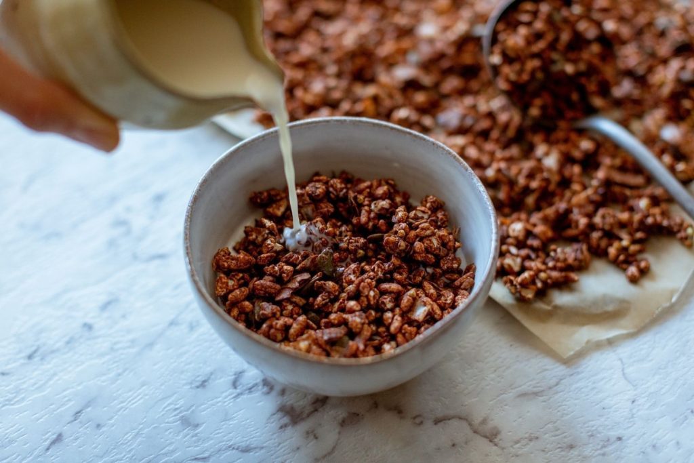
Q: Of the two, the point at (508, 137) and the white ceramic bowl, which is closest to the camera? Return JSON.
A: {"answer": "white ceramic bowl"}
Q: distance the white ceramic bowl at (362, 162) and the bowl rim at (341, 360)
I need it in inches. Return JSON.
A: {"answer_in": 4.9}
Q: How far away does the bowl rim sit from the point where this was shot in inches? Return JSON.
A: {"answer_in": 14.4}
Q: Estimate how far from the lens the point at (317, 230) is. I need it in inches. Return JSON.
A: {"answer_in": 17.0}
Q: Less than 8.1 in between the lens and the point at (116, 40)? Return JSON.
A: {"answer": false}
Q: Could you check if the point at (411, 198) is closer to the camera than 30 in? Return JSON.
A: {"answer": true}
